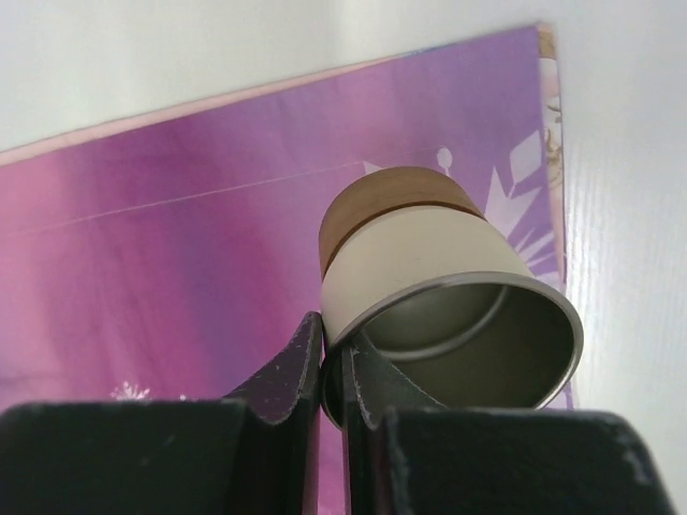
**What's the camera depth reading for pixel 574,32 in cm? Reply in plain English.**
Looks like 20.2 cm.

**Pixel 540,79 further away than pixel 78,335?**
no

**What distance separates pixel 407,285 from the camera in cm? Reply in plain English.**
Close to 11.1 cm.

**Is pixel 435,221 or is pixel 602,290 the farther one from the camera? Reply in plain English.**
That's pixel 602,290.

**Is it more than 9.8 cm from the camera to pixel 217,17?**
yes

